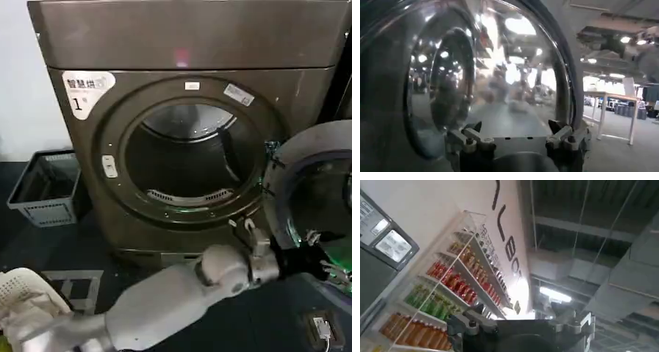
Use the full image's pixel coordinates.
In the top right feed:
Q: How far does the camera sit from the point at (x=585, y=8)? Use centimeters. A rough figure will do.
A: Maybe 471 cm.
